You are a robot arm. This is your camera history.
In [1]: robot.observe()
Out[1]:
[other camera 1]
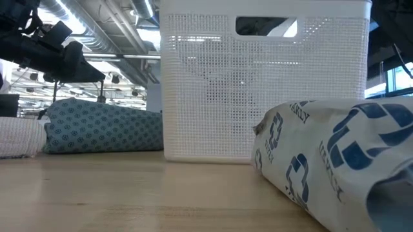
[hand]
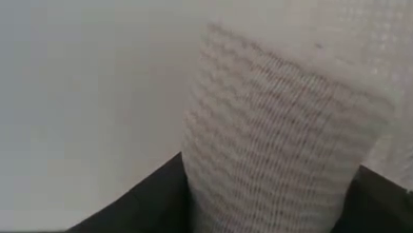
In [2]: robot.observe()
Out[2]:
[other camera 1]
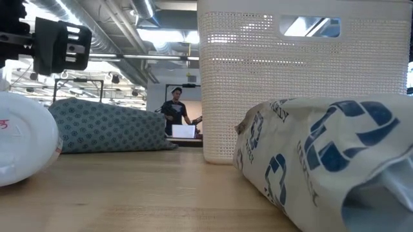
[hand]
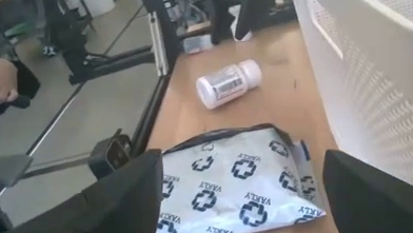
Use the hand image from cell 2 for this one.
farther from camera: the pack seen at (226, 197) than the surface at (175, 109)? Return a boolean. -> False
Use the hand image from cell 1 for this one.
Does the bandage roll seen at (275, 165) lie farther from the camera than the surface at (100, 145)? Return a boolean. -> False
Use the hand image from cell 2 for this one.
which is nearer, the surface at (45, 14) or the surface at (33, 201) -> The surface at (45, 14)
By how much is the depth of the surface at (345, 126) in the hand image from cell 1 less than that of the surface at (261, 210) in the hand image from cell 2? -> 8.8 inches
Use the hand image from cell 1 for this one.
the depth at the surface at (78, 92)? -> Roughly 5.0 inches
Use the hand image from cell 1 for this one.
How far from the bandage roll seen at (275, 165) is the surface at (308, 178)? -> Roughly 0.3 inches
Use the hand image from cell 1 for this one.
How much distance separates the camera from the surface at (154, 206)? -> Roughly 2.8 inches
